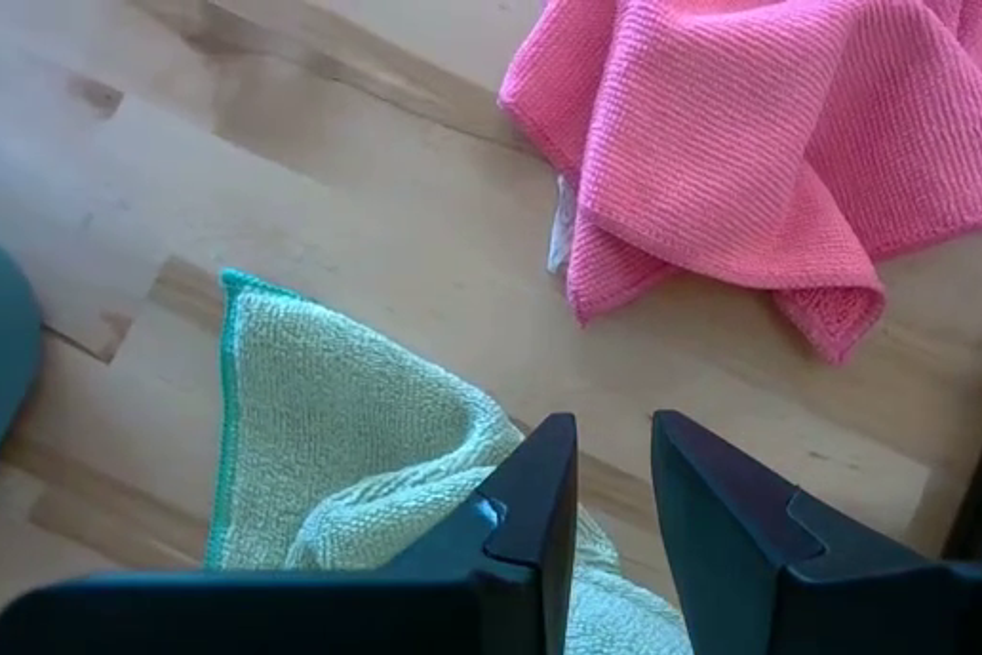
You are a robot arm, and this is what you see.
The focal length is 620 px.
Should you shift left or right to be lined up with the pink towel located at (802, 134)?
For alignment with the pink towel, the direction of travel is right.
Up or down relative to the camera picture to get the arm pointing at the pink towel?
To be aimed dead at the pink towel, I should move in my camera view up.
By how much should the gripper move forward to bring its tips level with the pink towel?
Along the gripper's pointing direction, the pink towel lies ahead of the fingertips by 9.1 cm.
